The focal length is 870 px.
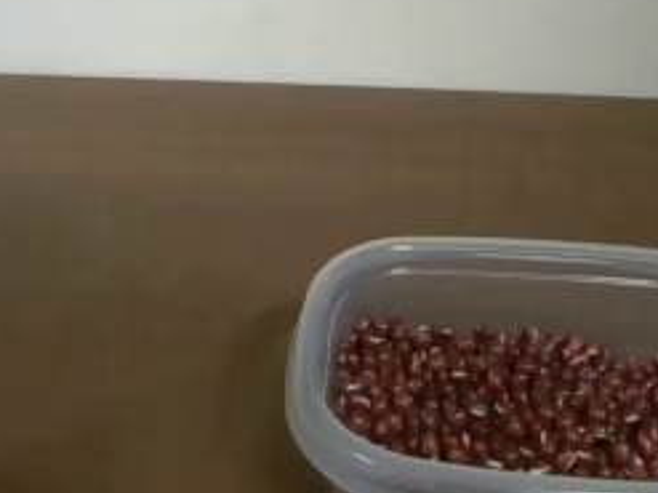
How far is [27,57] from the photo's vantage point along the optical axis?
62.8 centimetres

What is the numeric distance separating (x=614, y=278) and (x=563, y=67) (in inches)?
12.72

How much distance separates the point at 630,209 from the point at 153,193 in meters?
0.268

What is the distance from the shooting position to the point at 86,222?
18.38 inches

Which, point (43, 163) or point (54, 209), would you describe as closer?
point (54, 209)

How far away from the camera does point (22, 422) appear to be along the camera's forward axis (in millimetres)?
344

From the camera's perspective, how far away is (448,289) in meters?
0.319

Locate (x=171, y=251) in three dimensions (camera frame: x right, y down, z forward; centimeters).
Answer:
(-8.0, 0.2, 44.3)

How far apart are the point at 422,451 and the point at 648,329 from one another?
0.348 ft

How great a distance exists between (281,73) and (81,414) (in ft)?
1.106

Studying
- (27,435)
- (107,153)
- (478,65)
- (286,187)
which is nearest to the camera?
(27,435)

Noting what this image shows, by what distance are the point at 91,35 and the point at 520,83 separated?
12.19 inches

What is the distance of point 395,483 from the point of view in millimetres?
231

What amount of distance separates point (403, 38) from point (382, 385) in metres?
0.365

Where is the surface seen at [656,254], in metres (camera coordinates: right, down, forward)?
(0.118, 0.002, 0.313)

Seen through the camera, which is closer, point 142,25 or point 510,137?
point 510,137

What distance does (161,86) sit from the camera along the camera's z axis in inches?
24.48

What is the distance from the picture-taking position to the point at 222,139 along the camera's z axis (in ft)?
1.798

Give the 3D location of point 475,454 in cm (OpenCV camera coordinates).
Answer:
(4.4, 6.2, 26.6)

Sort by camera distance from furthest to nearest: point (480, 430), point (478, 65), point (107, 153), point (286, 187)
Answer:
point (478, 65), point (107, 153), point (286, 187), point (480, 430)

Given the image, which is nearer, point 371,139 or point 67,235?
point 67,235

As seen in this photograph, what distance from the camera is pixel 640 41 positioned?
22.97 inches

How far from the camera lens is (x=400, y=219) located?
47.2cm
